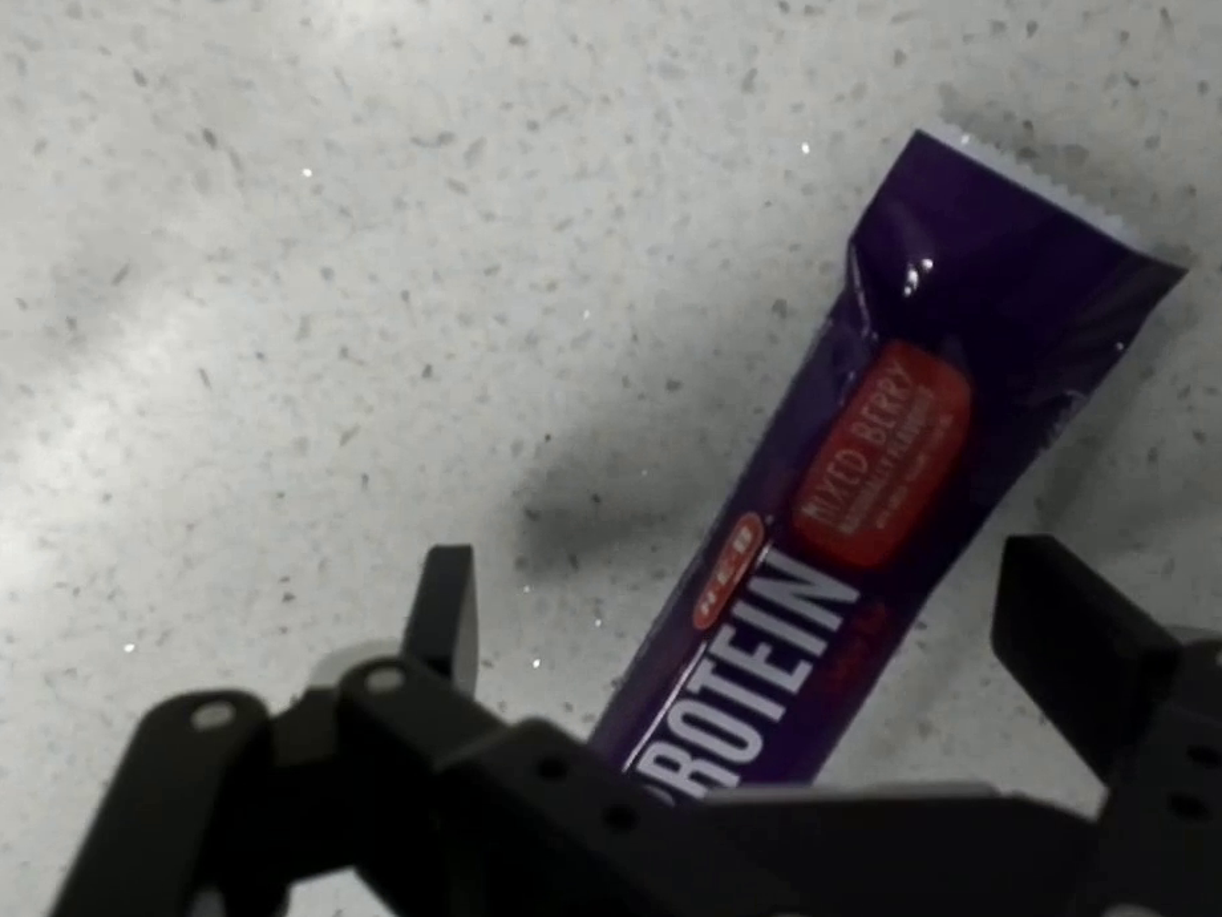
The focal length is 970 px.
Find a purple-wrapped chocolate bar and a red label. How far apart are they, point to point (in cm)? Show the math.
Purple-wrapped chocolate bar: at (1002, 294), depth ≈ 14.9 cm
Red label: at (895, 440), depth ≈ 15.2 cm
Offset in the image plane ≈ 2.7 cm
Depth offset = 15.2 - 14.9 = 0.3 cm
Straight-line distance = √(offset in the image plane² + depth offset²) = √(2.7² + 0.3²) = 2.7 cm
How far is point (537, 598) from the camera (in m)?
0.180
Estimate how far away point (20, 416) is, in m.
0.174
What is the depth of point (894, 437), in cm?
15.2
